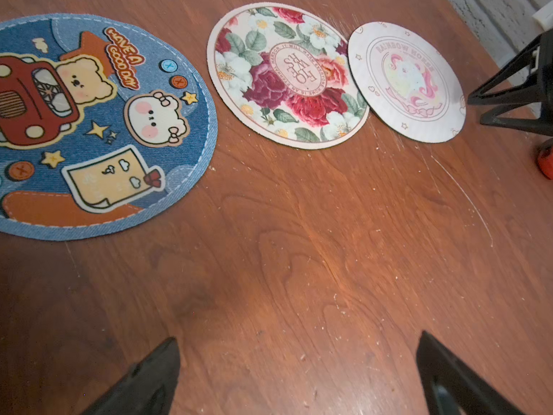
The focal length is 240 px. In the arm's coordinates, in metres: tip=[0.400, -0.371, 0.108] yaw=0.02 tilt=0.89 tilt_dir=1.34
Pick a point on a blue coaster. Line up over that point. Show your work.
Blue coaster: at (89, 127)
Going straight down, the gripper lands at: (265, 326)
Offset right in the picture ≈ -0.140 m
Offset up in the picture ≈ 0.131 m
Picture right, in the arm's axes = (cos(yaw), sin(yaw)) = (cos(0.02), sin(0.02)) = (1.000, 0.020)
Picture up, in the arm's axes = (-sin(yaw), cos(yaw)) = (-0.020, 1.000)
Move = offset right × picture right + offset up × picture up = -0.140 × (1.000, 0.020) + 0.131 × (-0.020, 1.000) = (-0.143, 0.128) m
New position = tip + move = (0.400, -0.371) + (-0.143, 0.128) = (0.257, -0.243) m
Distance to move = √((-0.143)² + 0.128²) = 0.192 m
Lined up before the move (within 0.02 m)? 0.192 ≥ 0.02, so no
